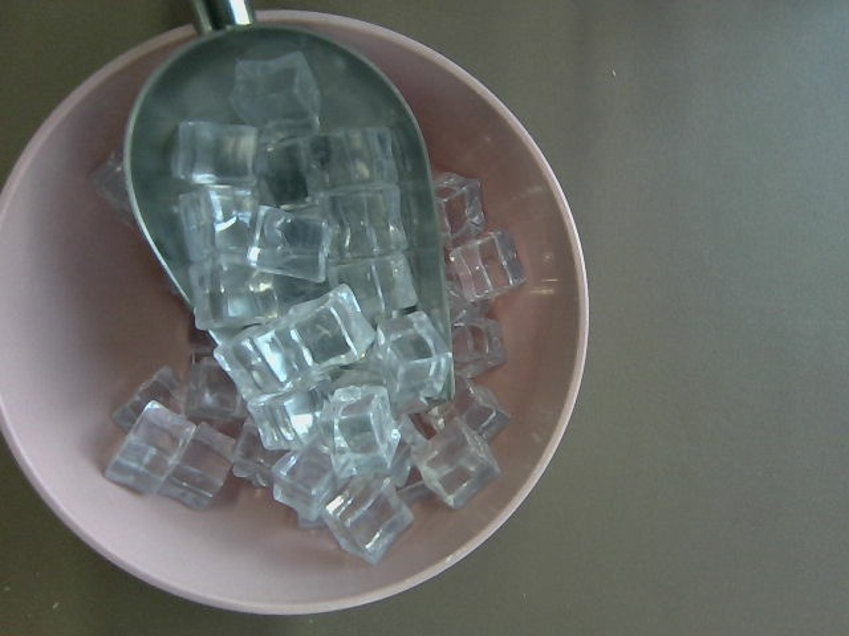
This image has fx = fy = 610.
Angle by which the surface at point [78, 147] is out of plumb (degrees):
10 deg
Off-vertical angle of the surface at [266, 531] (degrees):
21 deg
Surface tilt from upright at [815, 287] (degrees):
90 deg
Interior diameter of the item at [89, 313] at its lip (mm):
192 mm
